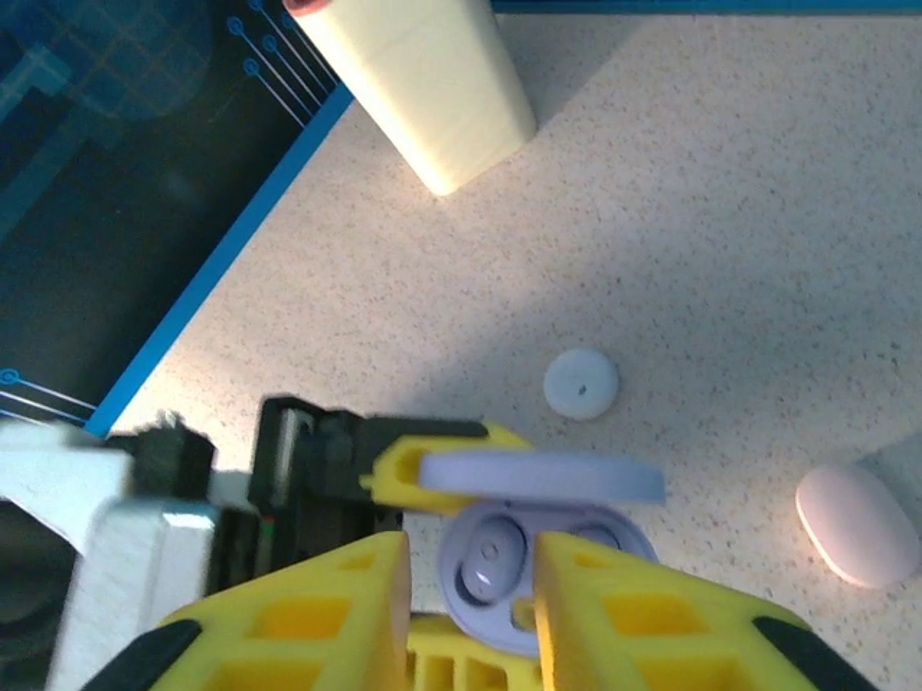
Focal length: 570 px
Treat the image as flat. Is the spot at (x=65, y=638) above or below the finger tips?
Below.
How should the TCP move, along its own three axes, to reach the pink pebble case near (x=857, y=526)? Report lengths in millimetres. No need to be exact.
Right: 187 millimeters, down: 121 millimeters, forward: 136 millimeters.
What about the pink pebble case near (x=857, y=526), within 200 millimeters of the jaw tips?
Nope.
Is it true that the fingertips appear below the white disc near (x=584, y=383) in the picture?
Yep.
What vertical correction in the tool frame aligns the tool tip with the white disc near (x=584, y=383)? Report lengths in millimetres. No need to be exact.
Down: 109 millimeters.
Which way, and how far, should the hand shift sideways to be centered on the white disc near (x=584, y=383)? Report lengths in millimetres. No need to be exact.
Right: 76 millimeters.
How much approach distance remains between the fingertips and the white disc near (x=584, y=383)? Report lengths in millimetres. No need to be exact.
253 millimeters.
